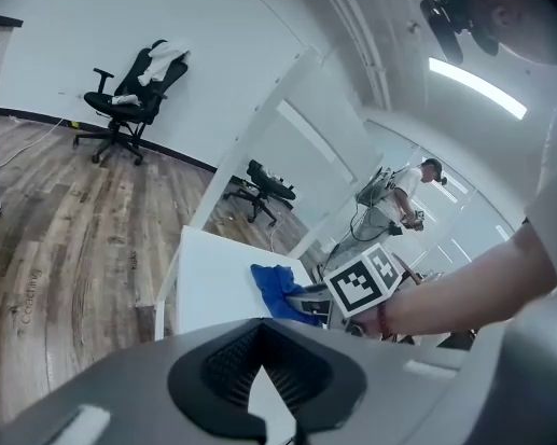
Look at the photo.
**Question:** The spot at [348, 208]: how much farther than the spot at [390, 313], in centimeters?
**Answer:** 256.2 centimetres.

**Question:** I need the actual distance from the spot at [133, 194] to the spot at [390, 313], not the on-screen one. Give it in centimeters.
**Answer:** 129.9 centimetres.

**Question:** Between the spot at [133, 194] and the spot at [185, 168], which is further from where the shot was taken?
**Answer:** The spot at [185, 168].

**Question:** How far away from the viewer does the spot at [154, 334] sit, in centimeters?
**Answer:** 38.6 centimetres.

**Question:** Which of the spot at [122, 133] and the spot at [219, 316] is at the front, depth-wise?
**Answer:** The spot at [219, 316].

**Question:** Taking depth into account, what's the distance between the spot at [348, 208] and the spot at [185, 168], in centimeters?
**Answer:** 251.9 centimetres.

